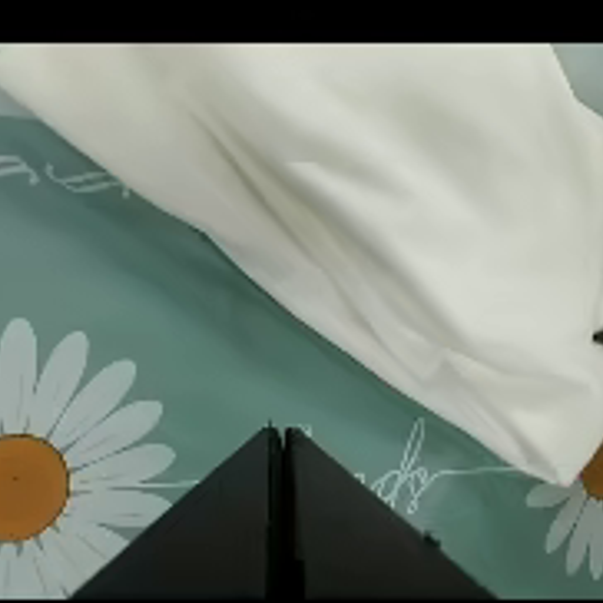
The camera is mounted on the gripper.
Measured from the camera, the spot at pixel (38, 173) is 29.0 centimetres away.
Measured from the camera, the spot at pixel (160, 120) is 30.3 centimetres away.
Measured from the camera, the spot at pixel (81, 296) is 29.5 centimetres away.
Measured from the camera, the spot at pixel (286, 329) is 33.9 centimetres away.
Measured from the camera, the spot at pixel (1, 505) is 27.5 centimetres away.
Measured from the camera, the spot at pixel (34, 306) is 28.6 centimetres away.
distance from the spot at pixel (81, 296) to the spot at pixel (38, 173) is roughly 4.7 centimetres
